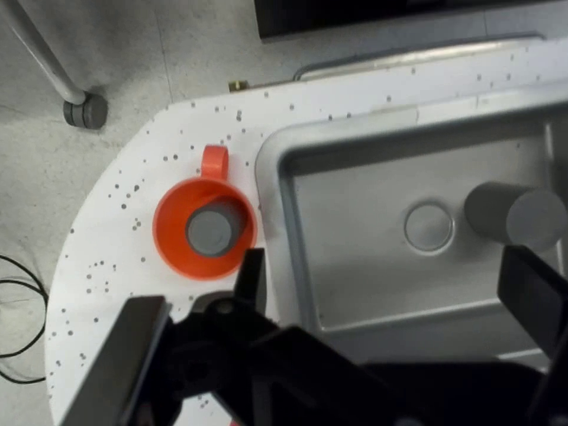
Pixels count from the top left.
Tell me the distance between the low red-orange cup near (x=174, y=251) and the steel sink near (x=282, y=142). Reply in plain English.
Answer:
distance from the low red-orange cup near (x=174, y=251) to the steel sink near (x=282, y=142) is roughly 9 centimetres
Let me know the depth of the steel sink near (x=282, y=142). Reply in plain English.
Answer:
Relative to the camera, the steel sink near (x=282, y=142) sits at a depth of 27 centimetres.
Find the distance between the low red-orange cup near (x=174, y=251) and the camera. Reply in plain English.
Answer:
The low red-orange cup near (x=174, y=251) appears at a camera distance of 25 centimetres.
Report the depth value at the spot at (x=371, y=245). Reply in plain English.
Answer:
From the lens, the spot at (x=371, y=245) is about 35 centimetres away.
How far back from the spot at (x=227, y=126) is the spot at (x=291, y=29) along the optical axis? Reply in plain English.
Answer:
The range offset of the spot at (x=291, y=29) beyond the spot at (x=227, y=126) is 49 centimetres.
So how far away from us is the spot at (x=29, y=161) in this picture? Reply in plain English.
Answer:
The camera is separated from the spot at (x=29, y=161) by 83 centimetres.
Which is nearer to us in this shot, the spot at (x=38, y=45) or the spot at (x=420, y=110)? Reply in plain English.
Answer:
Between the spot at (x=38, y=45) and the spot at (x=420, y=110), the one that comes first in depth is the spot at (x=420, y=110).
